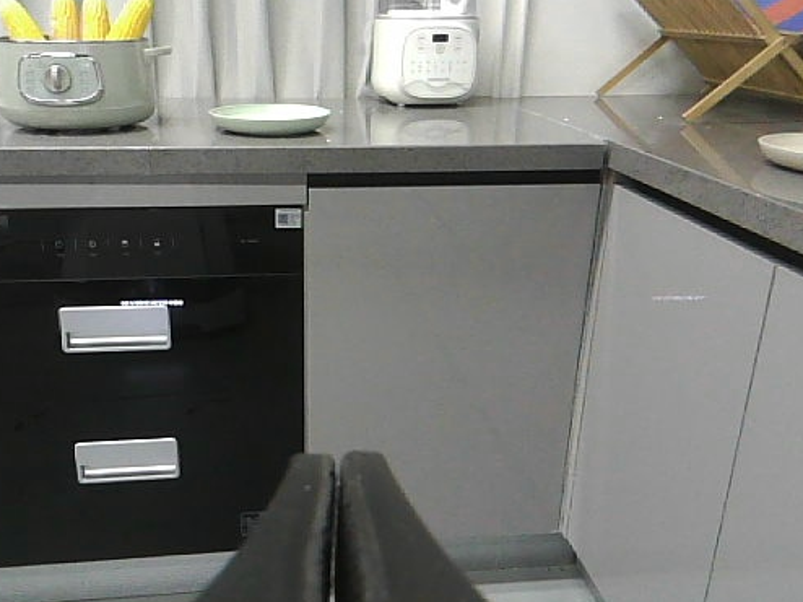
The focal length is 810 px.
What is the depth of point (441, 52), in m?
1.576
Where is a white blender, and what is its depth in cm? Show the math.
Pixel: (425, 28)
Endpoints: (374, 25), (477, 25)
Size in pixels = 477 - 374 = 103 px
Actual size: about 20.1 cm
Depth = focal length * actual size / size in pixels = 810 * 20.1 / 103 = 158.1 cm
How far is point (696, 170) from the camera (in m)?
1.013
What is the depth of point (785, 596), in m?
0.860
